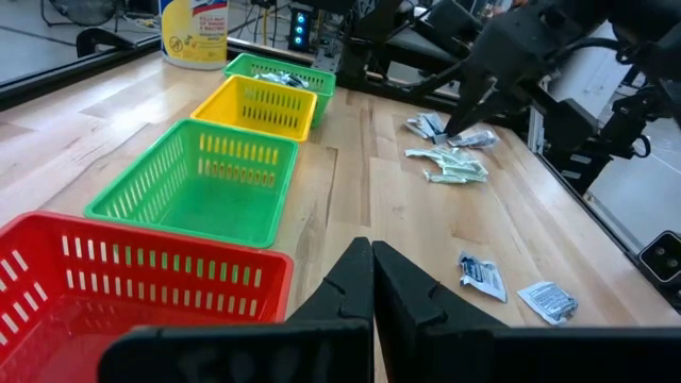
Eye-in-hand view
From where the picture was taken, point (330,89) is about 58 cm away.
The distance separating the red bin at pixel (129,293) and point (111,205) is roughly 6 cm.
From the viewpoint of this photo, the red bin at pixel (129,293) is 24 cm away.
